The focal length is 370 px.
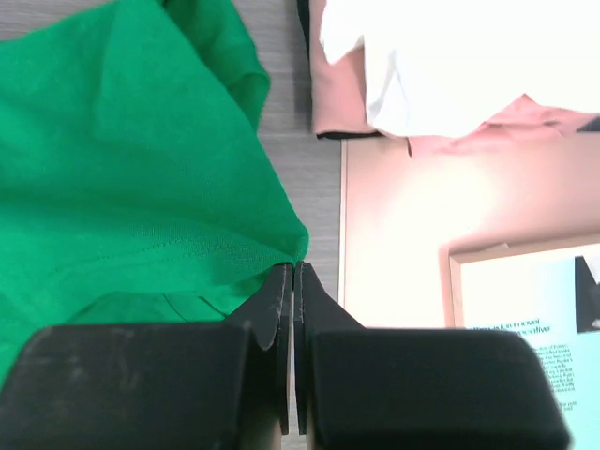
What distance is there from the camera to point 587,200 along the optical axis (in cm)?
26.4

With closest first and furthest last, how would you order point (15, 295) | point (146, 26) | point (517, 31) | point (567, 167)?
point (517, 31) < point (146, 26) < point (15, 295) < point (567, 167)

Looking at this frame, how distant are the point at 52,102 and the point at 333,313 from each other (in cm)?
22.4

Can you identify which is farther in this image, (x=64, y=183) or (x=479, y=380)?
(x=64, y=183)

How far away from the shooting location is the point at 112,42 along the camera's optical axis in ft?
0.684

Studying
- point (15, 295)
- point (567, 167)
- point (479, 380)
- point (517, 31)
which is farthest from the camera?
point (567, 167)

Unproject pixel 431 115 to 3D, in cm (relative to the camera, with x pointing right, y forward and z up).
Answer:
(6.6, 18.6, 5.6)

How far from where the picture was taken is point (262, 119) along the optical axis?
24.6 cm

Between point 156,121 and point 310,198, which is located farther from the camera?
point 310,198

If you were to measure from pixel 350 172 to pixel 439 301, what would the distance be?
4.62 inches

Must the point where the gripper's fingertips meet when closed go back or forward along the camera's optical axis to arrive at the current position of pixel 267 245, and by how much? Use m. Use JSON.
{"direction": "forward", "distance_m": 0.053}

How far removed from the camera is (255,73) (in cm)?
22.5

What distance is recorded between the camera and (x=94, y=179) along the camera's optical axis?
0.709 feet

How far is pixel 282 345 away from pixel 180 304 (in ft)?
0.643

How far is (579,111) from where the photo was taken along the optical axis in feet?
0.709

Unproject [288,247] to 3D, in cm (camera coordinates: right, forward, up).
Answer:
(-0.7, 20.1, -1.3)

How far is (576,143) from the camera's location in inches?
10.19

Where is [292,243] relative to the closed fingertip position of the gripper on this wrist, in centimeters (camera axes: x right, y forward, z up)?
(-0.2, 5.2, 0.8)

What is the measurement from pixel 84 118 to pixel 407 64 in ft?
0.610

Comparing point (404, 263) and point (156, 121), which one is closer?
point (156, 121)

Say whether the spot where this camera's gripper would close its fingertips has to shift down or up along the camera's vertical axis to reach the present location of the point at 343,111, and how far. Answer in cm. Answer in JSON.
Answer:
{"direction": "up", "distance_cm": 8.1}

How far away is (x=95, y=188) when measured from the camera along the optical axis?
0.216 metres

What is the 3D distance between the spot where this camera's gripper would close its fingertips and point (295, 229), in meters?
0.055

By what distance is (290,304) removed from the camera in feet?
0.317

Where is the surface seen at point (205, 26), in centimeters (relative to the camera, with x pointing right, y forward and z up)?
(-5.9, 22.3, 12.1)

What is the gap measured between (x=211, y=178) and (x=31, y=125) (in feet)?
0.366

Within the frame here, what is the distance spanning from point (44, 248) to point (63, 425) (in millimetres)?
237
